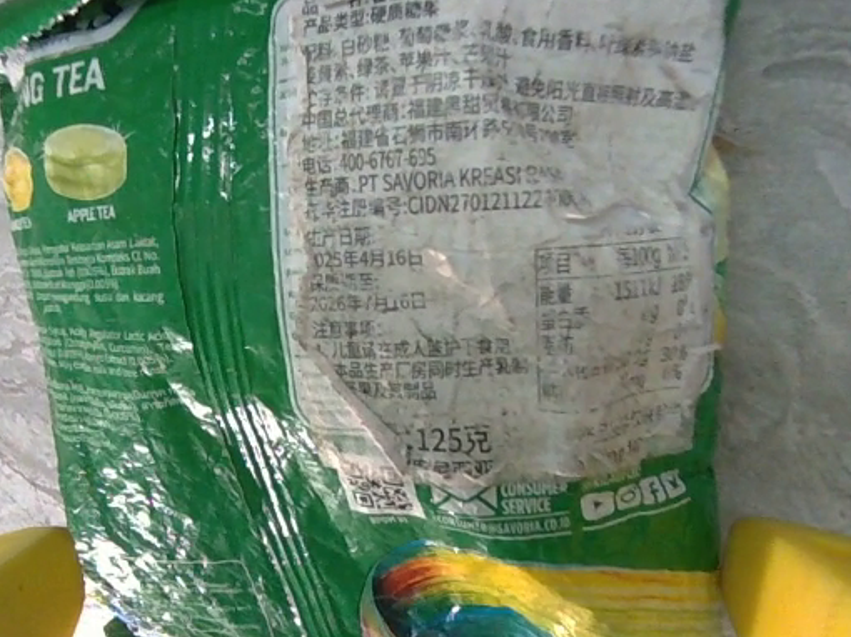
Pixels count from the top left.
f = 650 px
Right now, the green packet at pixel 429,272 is 4.3 cm from the gripper tips.
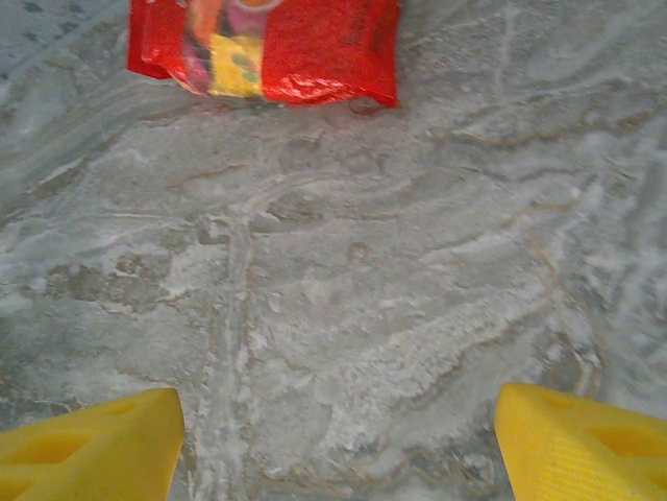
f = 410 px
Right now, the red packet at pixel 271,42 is 19.9 cm from the gripper tips.
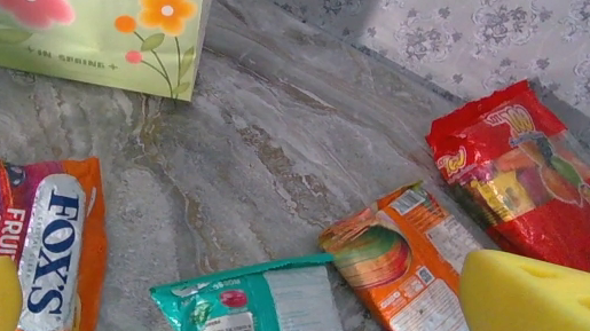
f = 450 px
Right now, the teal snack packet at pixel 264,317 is 20.8 cm from the gripper tips.
